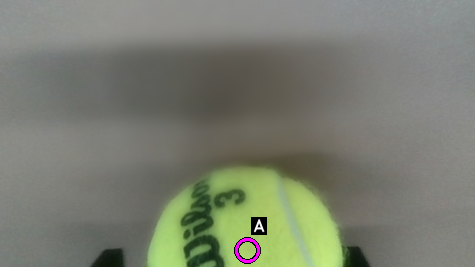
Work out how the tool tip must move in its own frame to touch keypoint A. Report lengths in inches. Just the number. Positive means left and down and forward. (-0.3, -1.1, -2.0)
